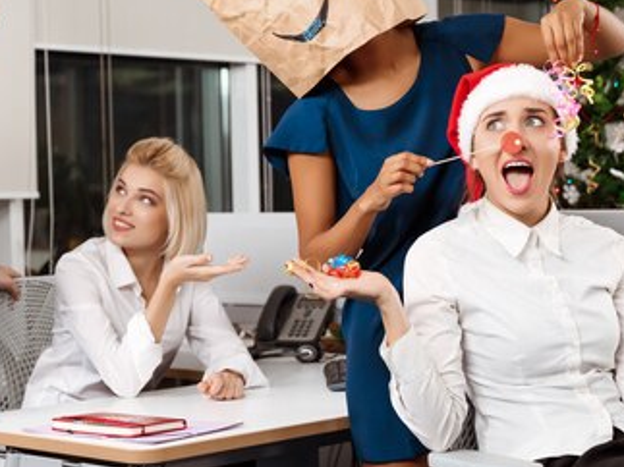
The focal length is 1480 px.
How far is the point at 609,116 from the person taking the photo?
18.8ft

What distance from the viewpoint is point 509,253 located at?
8.44ft

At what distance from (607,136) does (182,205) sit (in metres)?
3.16

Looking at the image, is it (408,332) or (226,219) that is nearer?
(408,332)

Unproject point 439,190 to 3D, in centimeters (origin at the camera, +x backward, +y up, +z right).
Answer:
(-270, 8, 23)

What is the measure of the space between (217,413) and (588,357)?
0.79 metres

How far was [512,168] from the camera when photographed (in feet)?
8.49

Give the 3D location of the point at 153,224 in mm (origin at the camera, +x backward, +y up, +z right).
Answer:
(-3368, 20, -361)

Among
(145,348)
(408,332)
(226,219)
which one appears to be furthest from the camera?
(226,219)

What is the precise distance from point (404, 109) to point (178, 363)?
1485 millimetres

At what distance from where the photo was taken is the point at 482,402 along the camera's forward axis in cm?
255

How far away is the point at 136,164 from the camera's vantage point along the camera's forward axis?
337 cm

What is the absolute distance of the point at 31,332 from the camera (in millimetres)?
3368

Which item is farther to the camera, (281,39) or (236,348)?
(236,348)

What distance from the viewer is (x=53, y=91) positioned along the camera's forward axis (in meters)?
4.54

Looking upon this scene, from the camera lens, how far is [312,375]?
3.54 meters

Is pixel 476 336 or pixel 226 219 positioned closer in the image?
pixel 476 336

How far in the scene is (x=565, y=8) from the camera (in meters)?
2.66

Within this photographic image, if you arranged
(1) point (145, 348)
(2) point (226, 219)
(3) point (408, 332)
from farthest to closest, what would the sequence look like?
(2) point (226, 219) → (1) point (145, 348) → (3) point (408, 332)

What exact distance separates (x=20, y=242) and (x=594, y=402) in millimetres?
2320

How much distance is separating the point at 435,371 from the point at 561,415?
0.24m

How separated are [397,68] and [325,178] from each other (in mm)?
238

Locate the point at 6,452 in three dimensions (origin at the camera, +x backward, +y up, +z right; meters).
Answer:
(-2.75, -0.41, -0.57)
